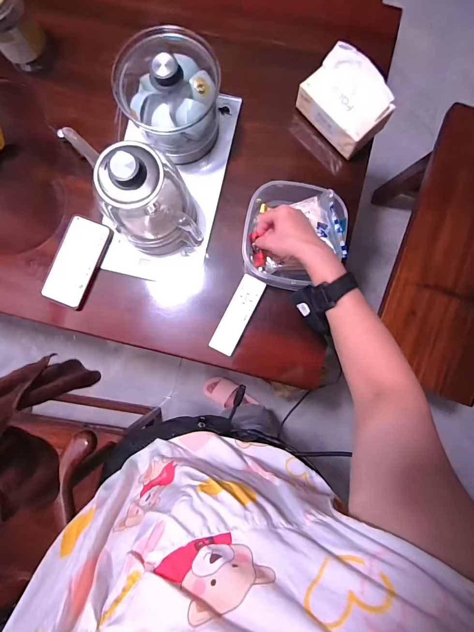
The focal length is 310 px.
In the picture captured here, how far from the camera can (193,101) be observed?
0.49 m

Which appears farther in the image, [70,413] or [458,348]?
[70,413]

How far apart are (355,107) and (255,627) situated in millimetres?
647

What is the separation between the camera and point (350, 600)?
0.17 metres

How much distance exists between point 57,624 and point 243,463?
8.11 inches

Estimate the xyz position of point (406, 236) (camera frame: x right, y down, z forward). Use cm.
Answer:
(48.9, -22.9, 89.4)

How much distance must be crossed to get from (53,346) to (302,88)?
4.638 feet

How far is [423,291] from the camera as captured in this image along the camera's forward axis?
0.85 meters

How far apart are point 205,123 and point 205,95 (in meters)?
0.04

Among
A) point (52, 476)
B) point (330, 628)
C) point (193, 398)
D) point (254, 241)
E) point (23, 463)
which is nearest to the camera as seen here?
point (330, 628)

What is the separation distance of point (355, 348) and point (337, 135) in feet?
1.29

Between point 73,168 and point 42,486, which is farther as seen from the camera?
point 73,168

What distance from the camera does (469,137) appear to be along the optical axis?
0.84 meters

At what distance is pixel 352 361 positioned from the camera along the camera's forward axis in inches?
14.89

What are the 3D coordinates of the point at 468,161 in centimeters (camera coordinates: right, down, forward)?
(64.1, -42.7, 85.9)

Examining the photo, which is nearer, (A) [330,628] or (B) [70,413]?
(A) [330,628]

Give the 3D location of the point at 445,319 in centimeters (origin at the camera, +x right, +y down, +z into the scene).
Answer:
(56.6, 1.0, 84.3)

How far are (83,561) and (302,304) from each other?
0.38m

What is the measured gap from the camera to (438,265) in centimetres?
85.2

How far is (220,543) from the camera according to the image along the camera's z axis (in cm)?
22.2

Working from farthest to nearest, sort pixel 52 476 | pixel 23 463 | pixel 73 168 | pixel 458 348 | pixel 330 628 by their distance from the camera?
pixel 458 348
pixel 73 168
pixel 52 476
pixel 23 463
pixel 330 628

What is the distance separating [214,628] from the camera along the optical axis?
0.563ft

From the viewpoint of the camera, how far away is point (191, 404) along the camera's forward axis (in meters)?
1.30
